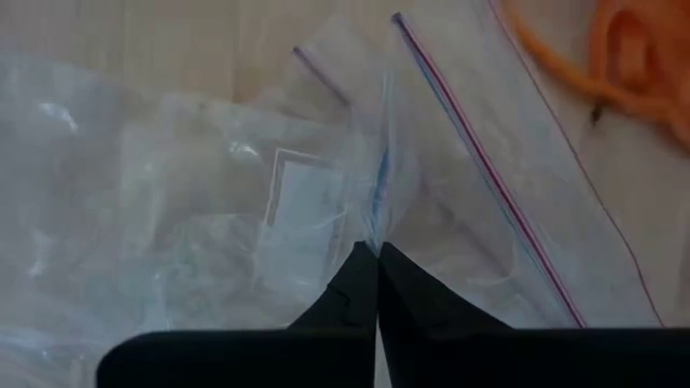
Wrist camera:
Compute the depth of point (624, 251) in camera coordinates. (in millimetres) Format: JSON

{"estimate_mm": 128}

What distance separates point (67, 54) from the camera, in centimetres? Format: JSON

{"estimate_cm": 12.8}

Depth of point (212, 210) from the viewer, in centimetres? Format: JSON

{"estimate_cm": 13.0}

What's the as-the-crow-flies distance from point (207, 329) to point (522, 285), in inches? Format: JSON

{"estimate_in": 4.8}

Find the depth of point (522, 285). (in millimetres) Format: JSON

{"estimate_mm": 130}

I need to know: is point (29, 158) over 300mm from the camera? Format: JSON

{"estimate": false}

